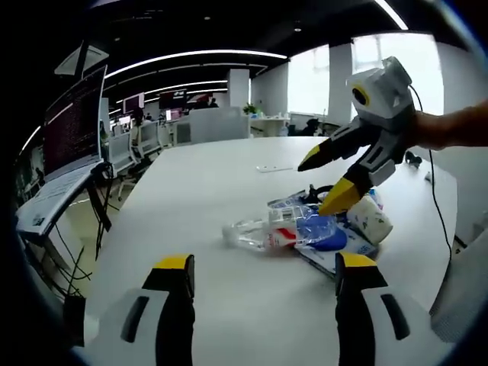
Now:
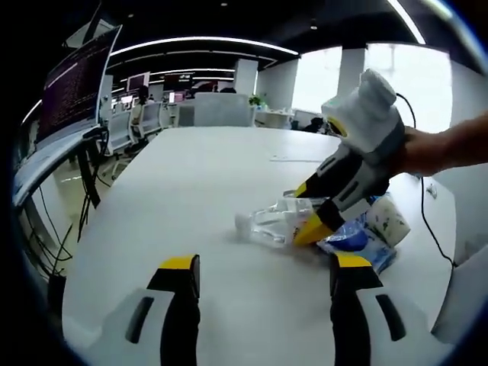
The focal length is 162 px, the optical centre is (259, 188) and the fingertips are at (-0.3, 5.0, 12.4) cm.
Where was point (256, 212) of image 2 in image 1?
[240, 223]
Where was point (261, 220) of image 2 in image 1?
[246, 230]
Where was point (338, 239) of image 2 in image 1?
[317, 241]
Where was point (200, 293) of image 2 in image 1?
[195, 293]
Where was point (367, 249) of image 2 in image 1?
[347, 248]
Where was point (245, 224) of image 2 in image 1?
[231, 235]
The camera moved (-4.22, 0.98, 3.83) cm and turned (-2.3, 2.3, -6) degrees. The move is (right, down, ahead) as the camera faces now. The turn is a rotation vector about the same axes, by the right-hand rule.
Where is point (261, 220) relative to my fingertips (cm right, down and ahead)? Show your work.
Same point in image 1: (246, 230)
Lens distortion: small
With the camera's turn undone = (246, 230) rotated by (2.3, -2.3, 6) degrees = (236, 221)
Parallax in x = 236 − 261 = -25 px
Pixels from centre = 236 − 259 = -23 px
Depth = (focal length × move right − pixels from centre × move ahead) ÷ parallax = (162 × (-4.22) − (-23) × 3.83) ÷ (-25) = (-683.64 − (-88.09)) ÷ (-25) = -595.55 ÷ (-25) = 23.8 cm
Right of the camera ≈ 0.2 cm
Down from the camera ≈ 4.9 cm
Offset = (right, down, depth) − fingertips = (0.2, 4.9, 23.8) − (-0.3, 5.0, 12.4) = (0.5, -0.1, 11.4) cm
Between the fingers? no
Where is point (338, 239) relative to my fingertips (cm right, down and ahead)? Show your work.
Same point in image 1: (317, 241)
Lens distortion: too large to triangulate
Estimated depth ≈ 20.7 cm
Right of the camera ≈ 11.5 cm
Down from the camera ≈ 7.4 cm
Offset = (right, down, depth) − fingertips = (11.5, 7.4, 20.7) − (-0.3, 5.0, 12.4) = (11.8, 2.4, 8.3) cm
Between the fingers? no
